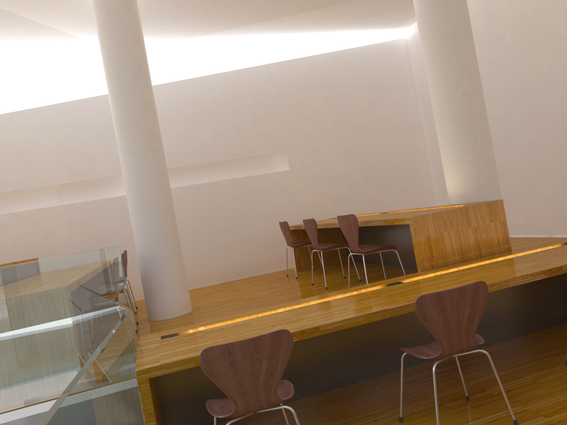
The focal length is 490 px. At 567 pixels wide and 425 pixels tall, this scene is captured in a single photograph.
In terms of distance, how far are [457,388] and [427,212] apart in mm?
1275

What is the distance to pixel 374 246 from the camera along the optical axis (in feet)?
13.6

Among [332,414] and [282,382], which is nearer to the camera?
[282,382]

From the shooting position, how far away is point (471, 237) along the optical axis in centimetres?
351

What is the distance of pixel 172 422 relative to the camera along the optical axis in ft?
9.40

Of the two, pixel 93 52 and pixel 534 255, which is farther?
pixel 93 52

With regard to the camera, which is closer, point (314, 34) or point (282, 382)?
point (282, 382)

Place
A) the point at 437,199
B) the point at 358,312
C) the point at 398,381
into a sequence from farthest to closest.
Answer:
1. the point at 437,199
2. the point at 398,381
3. the point at 358,312

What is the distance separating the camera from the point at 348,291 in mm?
3117

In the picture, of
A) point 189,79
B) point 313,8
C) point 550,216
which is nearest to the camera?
point 550,216

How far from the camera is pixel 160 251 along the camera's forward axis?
4640 mm

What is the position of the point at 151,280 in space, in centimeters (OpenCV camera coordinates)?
(-125, 65, 464)

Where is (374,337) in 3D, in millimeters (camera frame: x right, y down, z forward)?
(598, 819, 3221)

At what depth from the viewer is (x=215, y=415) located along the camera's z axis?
201cm

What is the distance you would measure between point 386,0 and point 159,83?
3161 mm

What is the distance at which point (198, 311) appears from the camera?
15.6 ft

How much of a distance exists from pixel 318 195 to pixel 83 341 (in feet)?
15.5

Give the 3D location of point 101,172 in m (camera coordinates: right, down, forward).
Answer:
(-2.35, -0.51, 6.33)

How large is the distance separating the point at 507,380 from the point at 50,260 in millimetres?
2672

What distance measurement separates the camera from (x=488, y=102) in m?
6.11

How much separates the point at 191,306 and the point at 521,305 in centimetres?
310

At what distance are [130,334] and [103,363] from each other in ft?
2.61

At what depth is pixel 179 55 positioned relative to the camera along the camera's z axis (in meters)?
6.78
